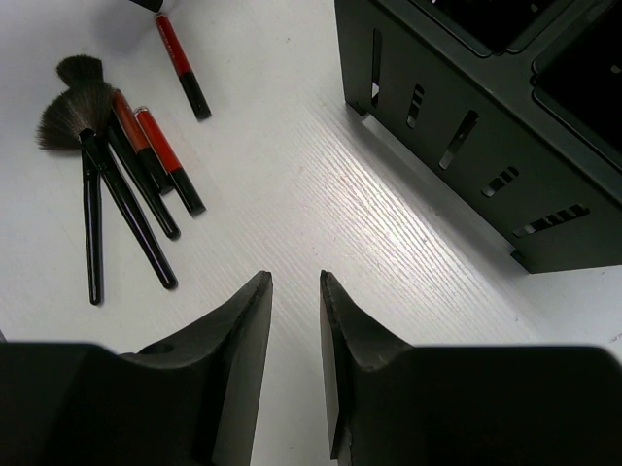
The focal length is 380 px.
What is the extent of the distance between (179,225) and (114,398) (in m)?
0.279

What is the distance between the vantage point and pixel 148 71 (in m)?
0.328

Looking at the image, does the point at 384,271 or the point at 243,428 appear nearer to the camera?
the point at 243,428

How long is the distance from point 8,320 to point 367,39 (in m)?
0.351

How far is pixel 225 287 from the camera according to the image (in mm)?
291

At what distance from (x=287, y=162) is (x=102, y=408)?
0.892 ft

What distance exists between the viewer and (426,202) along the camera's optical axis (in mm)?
279

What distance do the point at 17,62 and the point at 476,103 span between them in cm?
40.5

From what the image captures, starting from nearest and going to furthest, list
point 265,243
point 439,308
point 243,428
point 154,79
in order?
point 243,428
point 439,308
point 265,243
point 154,79

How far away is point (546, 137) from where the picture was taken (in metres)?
0.149

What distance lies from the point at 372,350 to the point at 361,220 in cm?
21.3

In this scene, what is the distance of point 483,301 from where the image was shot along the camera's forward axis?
10.39 inches

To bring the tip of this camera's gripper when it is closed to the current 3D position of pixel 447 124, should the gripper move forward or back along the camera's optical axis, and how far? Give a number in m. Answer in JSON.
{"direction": "forward", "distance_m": 0.050}

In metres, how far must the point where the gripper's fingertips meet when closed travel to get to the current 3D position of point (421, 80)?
0.118

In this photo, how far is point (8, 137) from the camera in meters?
0.340

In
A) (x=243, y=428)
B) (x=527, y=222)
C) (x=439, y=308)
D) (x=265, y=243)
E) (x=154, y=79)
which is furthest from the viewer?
(x=154, y=79)

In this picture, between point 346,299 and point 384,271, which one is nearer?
point 346,299

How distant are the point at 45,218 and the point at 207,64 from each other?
0.629 ft

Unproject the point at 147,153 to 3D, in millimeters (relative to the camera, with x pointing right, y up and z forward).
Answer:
(-132, 68, 304)

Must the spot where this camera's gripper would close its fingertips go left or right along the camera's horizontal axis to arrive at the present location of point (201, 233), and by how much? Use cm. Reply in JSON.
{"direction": "left", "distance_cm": 8.0}

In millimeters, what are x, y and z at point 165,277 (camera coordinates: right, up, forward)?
(-112, -30, 291)

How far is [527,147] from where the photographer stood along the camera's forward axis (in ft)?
0.521

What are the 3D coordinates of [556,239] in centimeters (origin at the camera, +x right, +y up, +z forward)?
(12.7, 0.0, 19.6)

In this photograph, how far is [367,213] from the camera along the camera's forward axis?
0.284 m

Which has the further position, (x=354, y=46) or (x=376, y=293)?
(x=376, y=293)

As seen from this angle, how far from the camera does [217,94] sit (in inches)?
12.43

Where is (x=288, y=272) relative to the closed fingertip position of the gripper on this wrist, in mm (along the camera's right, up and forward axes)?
(-11, -9, 137)
